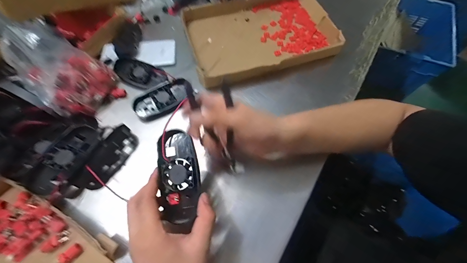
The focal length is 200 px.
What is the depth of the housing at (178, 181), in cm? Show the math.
Opposite edges: (178, 129), (178, 233)
Real span ≈ 13.4 cm
Span in the image = 233 − 129 = 104 px
Depth = focal length × real span / span in the image = 200 × 13.4 / 104 = 25.8 cm
